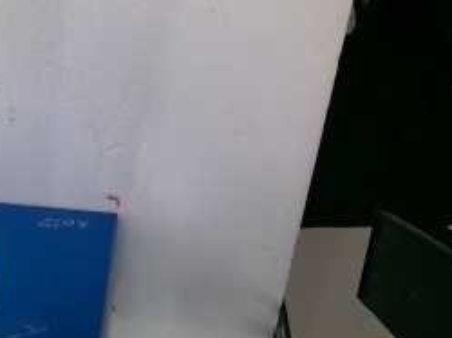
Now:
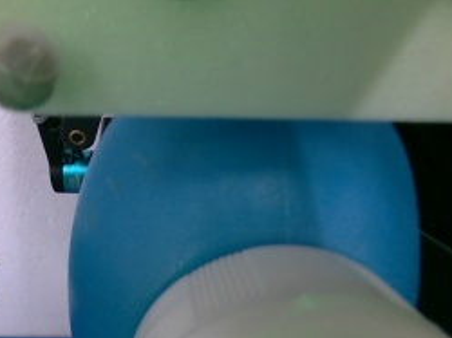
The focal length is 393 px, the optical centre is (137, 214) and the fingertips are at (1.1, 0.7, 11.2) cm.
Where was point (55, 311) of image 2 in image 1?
[69, 181]
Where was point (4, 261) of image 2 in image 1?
[19, 116]
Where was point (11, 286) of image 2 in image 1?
[24, 147]
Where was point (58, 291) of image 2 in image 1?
[76, 157]
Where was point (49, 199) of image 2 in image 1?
[76, 50]
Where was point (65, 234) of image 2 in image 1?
[89, 91]
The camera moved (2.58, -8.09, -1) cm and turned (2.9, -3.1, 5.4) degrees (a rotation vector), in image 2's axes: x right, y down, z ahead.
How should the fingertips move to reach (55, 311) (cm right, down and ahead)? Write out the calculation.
Match in image 1: (69, 181)
Lens distortion: small
Without the rotation = (69, 181) rotated by (-2.9, 3.1, -5.4) degrees = (89, 207)
Parallax in y = 207 - 311 = -104 px
Pixels from centre = 207 - 214 = -7 px
Depth = (focal length * move down - pixels from centre * move ahead) / parallax = (393 * (-8.09) - (-7) * (-1)) / (-104) = (-3179.37 - 7) / (-104) = -3186.37 / (-104) = 30.6 cm
Right of the camera = (x - centre x) * depth / focal length = (55 - 137) * 30.6 / 393 = -6.4 cm
Down from the camera = (y - centre y) * depth / focal length = (311 - 214) * 30.6 / 393 = 7.6 cm
From the fingertips = (right, down, depth) - fingertips = (-6.4, 7.6, 30.6) - (1.1, 0.7, 11.2) = (-7.5, 6.9, 19.4) cm
Between the fingers? no
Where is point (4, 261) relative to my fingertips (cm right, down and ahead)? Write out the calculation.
Match in image 1: (19, 116)
Lens distortion: small
Without the rotation = (19, 116) rotated by (-2.9, 3.1, -5.4) degrees = (35, 148)
Parallax in y = 148 - 261 = -113 px
Pixels from centre = 148 - 214 = -66 px
Depth = (focal length * move down - pixels from centre * move ahead) / parallax = (393 * (-8.09) - (-66) * (-1)) / (-113) = (-3179.37 - 66) / (-113) = -3245.37 / (-113) = 28.7 cm
Right of the camera = (x - centre x) * depth / focal length = (4 - 137) * 28.7 / 393 = -9.7 cm
Down from the camera = (y - centre y) * depth / focal length = (261 - 214) * 28.7 / 393 = 3.4 cm
From the fingertips = (right, down, depth) - fingertips = (-9.7, 3.4, 28.7) - (1.1, 0.7, 11.2) = (-10.8, 2.7, 17.5) cm
Between the fingers? no
